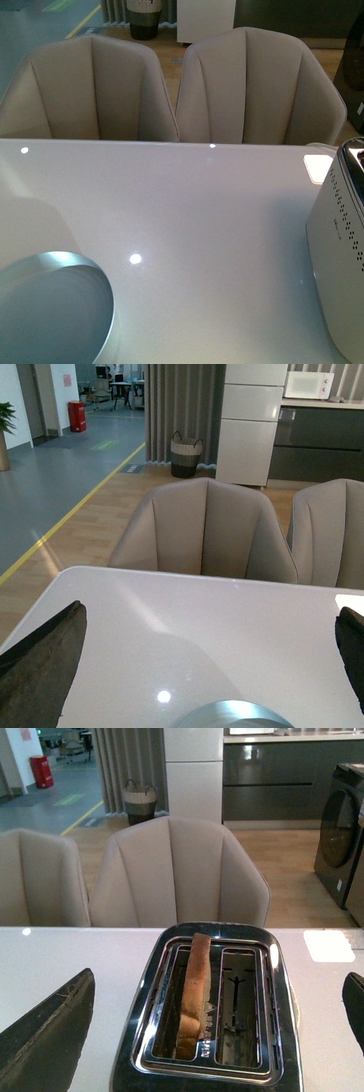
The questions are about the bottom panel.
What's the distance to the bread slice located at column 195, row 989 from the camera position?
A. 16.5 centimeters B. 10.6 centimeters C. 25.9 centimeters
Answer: C.
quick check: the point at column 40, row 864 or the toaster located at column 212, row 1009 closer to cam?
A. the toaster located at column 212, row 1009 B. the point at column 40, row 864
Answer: A.
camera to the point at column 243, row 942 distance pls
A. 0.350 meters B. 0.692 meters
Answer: A.
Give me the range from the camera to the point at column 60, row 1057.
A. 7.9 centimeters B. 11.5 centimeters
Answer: A.
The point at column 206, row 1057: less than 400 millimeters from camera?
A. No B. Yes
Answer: B.
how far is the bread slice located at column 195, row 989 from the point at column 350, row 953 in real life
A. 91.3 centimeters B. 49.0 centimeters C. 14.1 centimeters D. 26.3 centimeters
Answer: B.
